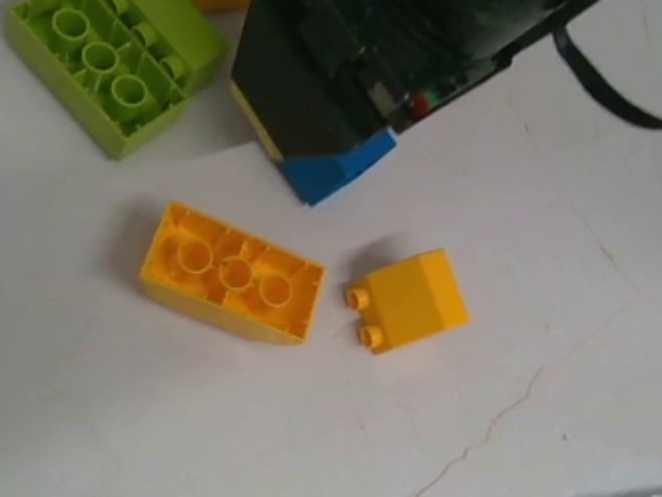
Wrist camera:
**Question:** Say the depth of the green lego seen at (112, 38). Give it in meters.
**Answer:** About 0.293 meters.

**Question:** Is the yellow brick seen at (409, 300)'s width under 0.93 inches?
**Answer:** No.

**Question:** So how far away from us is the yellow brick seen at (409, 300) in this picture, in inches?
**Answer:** About 12.1 inches.

